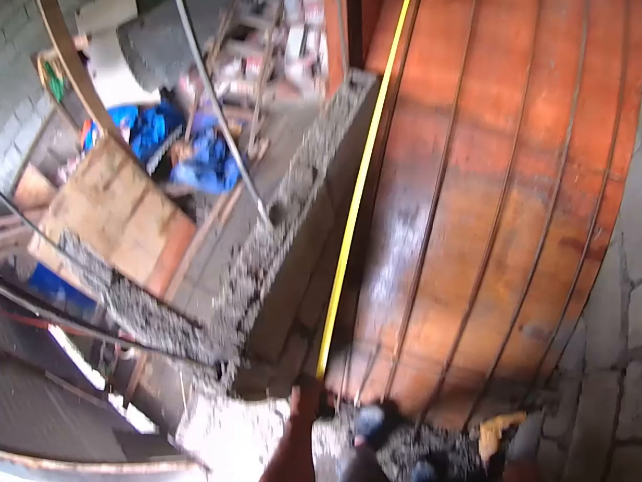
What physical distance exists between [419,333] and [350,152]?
0.660 metres

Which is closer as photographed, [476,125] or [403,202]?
[476,125]

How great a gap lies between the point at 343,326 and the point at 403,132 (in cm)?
73.7

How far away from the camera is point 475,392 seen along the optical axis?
3.371 feet

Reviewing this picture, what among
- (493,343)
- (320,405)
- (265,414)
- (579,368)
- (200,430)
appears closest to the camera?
(320,405)

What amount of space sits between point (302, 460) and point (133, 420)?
324.9cm

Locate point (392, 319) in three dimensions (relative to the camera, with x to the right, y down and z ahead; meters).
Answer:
(0.245, 0.281, 1.094)

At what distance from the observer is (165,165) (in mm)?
2786

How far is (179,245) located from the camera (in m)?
2.498

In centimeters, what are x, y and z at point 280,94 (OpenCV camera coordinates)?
(-54.9, -170.9, 353.4)

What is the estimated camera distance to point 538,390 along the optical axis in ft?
3.012

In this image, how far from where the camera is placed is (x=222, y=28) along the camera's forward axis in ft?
10.448

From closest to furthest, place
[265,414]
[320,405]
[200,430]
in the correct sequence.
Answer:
[320,405], [265,414], [200,430]

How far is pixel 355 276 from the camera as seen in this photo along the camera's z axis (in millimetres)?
1127

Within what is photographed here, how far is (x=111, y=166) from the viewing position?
192.6 cm

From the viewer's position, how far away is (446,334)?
3.292 ft

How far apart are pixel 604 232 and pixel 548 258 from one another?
22.1cm

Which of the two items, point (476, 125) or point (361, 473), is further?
point (476, 125)

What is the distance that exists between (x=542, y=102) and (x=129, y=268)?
2698 millimetres

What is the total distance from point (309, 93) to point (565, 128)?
334.0 cm

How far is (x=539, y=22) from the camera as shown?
0.650m

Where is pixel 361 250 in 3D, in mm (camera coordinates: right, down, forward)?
(140, 33, 1091)
